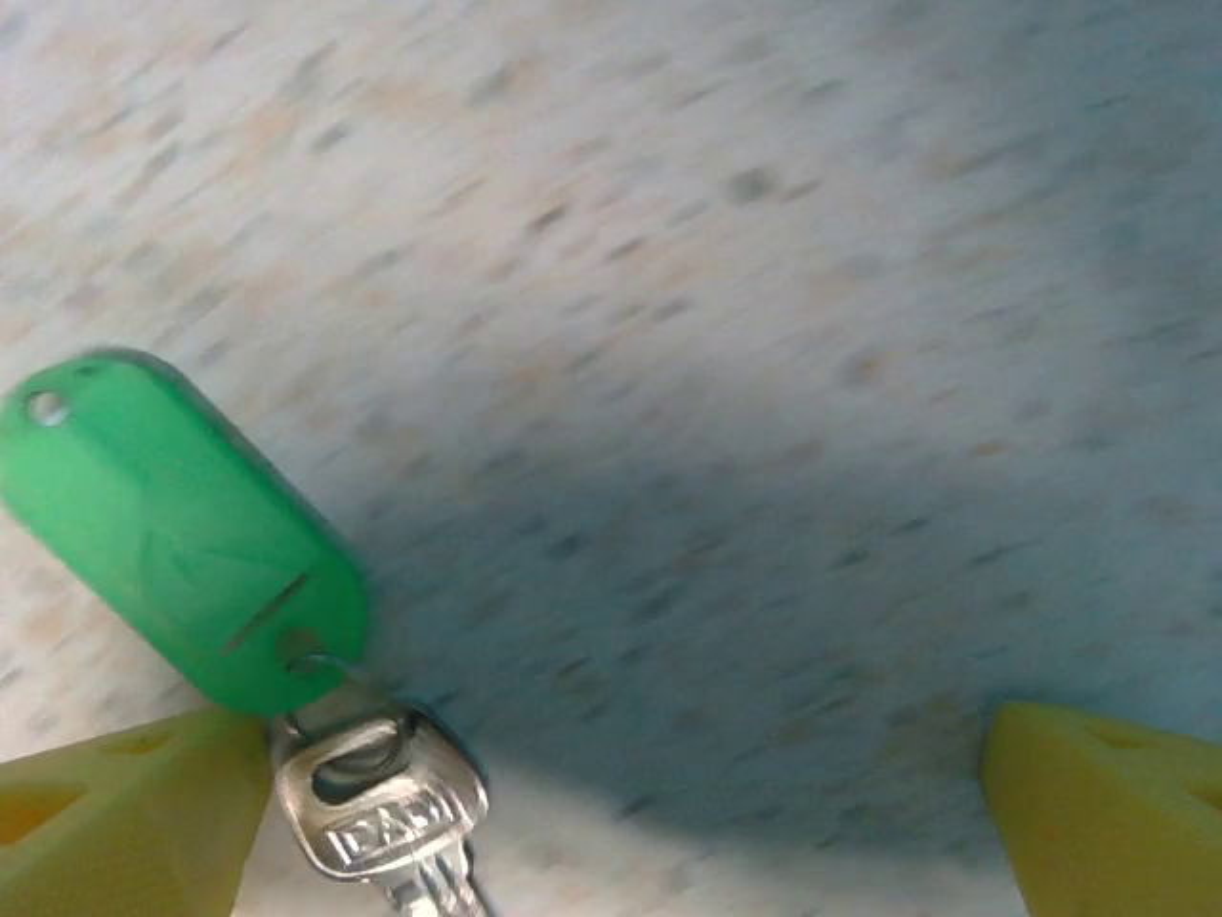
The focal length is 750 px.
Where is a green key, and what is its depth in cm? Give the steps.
Pixel: (128, 476)
Edge pixels: (31, 378), (335, 682)
Span in the image = √((335 − 31)² + (682 − 378)²) = 430 px
True span ≈ 5.1 cm
Depth = focal length × true span ÷ span in the image = 750 × 5.1 ÷ 430 = 8.9 cm
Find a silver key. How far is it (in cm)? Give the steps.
Pixel: (396, 831)
Edge pixels: (285, 812), (485, 812)
Span in the image = 485 − 285 = 200 px
True span ≈ 2.6 cm
Depth = focal length × true span ÷ span in the image = 750 × 2.6 ÷ 200 = 9.8 cm
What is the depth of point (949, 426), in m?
0.086
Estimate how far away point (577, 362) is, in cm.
8.6
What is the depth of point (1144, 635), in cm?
9.0
